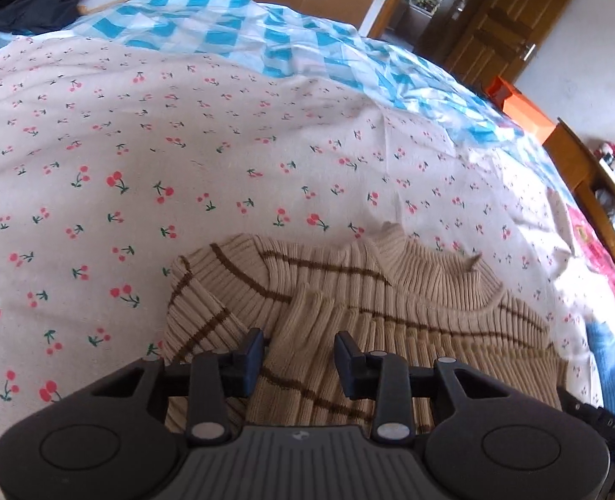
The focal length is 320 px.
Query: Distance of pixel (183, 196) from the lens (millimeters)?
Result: approximately 215 millimeters
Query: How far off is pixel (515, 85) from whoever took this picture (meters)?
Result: approximately 1.805 meters
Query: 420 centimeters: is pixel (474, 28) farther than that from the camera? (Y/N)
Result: N
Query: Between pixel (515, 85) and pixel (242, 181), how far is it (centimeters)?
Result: approximately 260.0 centimeters
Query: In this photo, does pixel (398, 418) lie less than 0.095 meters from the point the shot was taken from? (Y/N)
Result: Y
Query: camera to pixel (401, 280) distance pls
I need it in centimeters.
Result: approximately 23.4 centimeters
